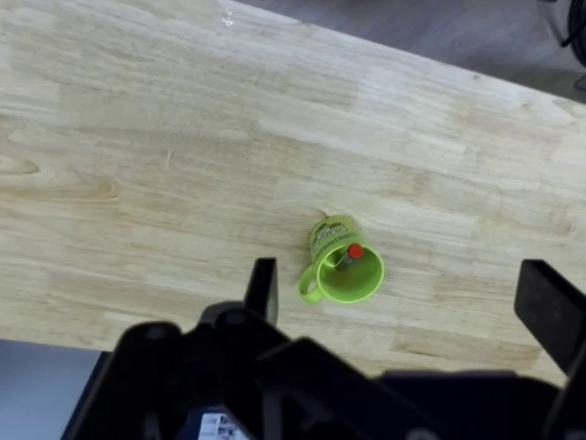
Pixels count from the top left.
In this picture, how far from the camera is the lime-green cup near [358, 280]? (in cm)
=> 59.0 centimetres
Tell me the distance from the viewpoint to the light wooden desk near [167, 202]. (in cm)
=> 59.8 centimetres
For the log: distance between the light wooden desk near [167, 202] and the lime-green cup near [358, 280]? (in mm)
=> 271 millimetres
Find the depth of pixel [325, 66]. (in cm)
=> 54.7 centimetres
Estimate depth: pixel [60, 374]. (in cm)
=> 129.6 centimetres
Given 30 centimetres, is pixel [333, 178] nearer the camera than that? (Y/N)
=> N
